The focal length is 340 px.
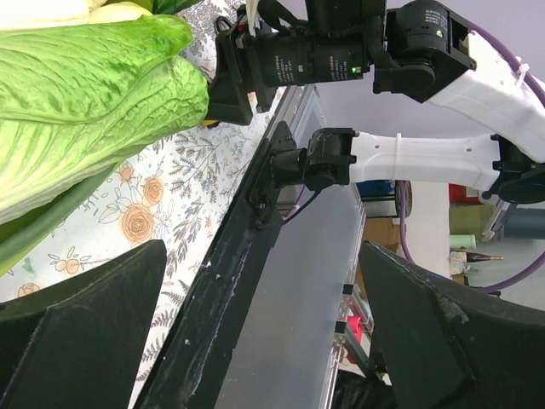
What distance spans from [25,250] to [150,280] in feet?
0.337

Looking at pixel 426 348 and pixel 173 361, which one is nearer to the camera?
pixel 426 348

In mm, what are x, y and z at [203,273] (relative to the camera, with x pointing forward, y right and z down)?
(437, -81, 85)

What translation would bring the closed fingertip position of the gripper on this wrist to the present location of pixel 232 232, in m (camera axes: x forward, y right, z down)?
(0.343, -0.047, 0.018)

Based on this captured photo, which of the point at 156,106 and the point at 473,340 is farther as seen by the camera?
the point at 156,106

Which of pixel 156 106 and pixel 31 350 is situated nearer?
pixel 31 350

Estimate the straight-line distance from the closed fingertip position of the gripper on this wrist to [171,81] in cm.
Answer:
13.2

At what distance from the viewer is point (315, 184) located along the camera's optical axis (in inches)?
20.75

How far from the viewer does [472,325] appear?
2.77 inches

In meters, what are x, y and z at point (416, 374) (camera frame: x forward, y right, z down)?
(0.095, 0.044, 0.048)

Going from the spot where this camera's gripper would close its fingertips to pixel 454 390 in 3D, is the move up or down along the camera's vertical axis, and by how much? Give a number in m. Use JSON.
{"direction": "down", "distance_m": 0.025}

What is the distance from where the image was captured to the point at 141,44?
192mm

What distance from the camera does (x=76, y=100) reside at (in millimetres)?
156

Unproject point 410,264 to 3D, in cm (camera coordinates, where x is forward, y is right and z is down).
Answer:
(11.2, 4.8, 1.9)

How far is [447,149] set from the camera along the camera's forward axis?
45.8 centimetres

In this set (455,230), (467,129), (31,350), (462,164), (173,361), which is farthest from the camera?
(455,230)

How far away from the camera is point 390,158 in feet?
1.569

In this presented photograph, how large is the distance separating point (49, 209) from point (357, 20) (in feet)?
0.922

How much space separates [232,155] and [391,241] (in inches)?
79.76

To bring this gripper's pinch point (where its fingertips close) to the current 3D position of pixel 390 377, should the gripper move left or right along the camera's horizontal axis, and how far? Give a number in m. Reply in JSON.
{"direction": "right", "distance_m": 0.045}

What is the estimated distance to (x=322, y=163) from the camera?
497 millimetres

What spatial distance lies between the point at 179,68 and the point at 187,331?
310mm

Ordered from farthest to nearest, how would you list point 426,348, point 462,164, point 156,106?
point 462,164, point 156,106, point 426,348

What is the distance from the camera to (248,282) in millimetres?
514

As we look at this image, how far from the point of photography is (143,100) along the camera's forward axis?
192 mm

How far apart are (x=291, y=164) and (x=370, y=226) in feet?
6.781

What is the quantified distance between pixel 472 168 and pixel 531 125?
99 mm
